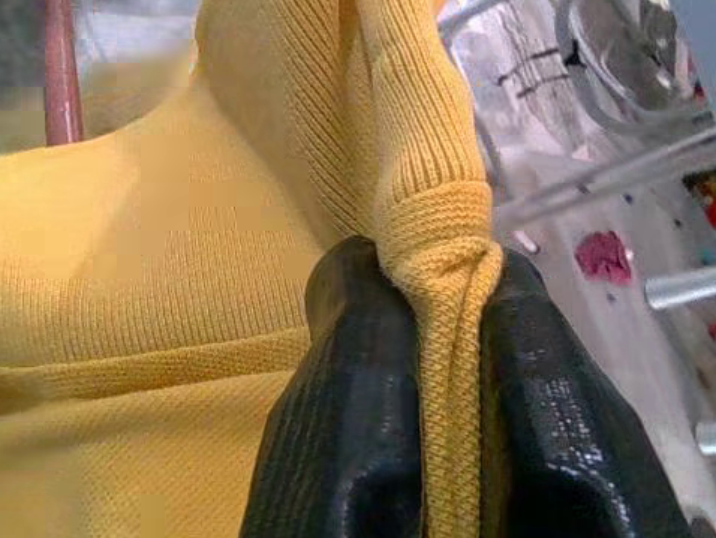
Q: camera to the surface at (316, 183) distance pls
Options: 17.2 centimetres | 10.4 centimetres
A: 10.4 centimetres
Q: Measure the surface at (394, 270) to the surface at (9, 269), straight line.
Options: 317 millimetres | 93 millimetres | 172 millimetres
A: 93 millimetres
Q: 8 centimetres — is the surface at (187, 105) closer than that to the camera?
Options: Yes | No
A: No
